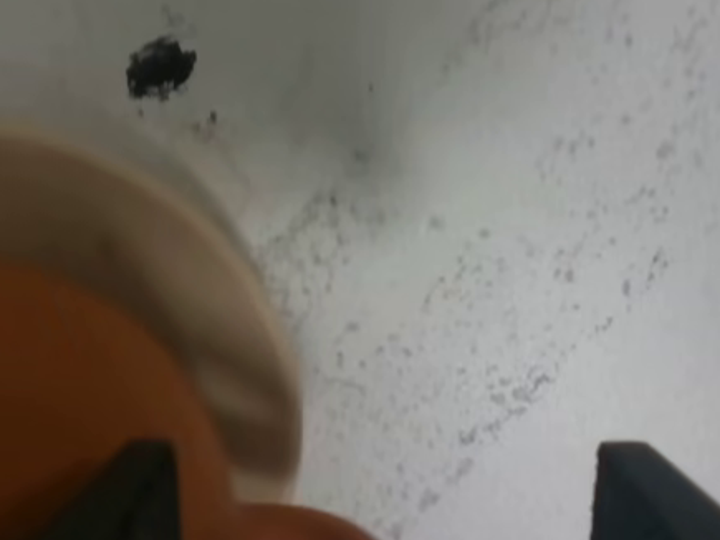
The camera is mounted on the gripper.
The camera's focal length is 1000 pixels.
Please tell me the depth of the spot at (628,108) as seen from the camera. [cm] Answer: 18.0 cm.
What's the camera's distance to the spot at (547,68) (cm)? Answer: It's 17.7 cm away.
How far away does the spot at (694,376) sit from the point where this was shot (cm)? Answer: 19.4 cm or so.
